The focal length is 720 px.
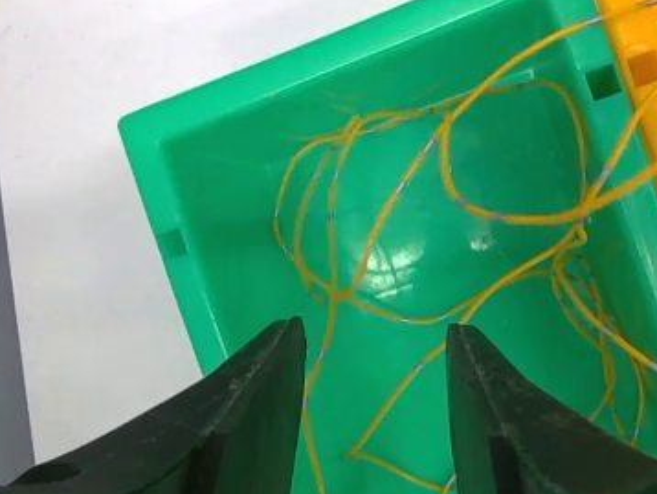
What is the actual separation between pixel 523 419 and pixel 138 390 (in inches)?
8.05

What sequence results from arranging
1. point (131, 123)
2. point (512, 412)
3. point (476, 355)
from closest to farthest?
point (512, 412) < point (476, 355) < point (131, 123)

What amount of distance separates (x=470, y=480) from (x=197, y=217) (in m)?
0.114

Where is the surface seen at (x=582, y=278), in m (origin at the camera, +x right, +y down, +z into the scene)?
(0.083, 0.010, 0.227)

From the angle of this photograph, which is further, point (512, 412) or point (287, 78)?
point (287, 78)

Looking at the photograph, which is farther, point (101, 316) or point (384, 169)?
point (101, 316)

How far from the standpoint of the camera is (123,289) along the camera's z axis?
0.268m

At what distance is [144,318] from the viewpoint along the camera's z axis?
267 millimetres

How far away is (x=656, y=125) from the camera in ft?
0.501

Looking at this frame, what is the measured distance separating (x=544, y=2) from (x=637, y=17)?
2.1 centimetres

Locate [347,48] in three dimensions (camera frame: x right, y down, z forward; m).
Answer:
(0.005, -0.047, 0.170)

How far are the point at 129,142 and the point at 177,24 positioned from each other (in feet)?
0.301

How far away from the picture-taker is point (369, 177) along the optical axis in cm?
24.3

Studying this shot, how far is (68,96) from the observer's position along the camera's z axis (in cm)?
27.2

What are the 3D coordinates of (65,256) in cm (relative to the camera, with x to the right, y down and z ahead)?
(-9.6, 0.3, 27.3)

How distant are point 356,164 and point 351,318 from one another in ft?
0.171

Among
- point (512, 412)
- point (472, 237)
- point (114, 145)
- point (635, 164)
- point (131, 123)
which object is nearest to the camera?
point (512, 412)

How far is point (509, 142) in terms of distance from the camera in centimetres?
23.1

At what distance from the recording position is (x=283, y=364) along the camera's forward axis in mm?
126

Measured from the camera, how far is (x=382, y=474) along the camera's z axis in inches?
9.61

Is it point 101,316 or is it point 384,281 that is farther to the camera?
point 101,316

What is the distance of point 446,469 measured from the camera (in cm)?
24.0
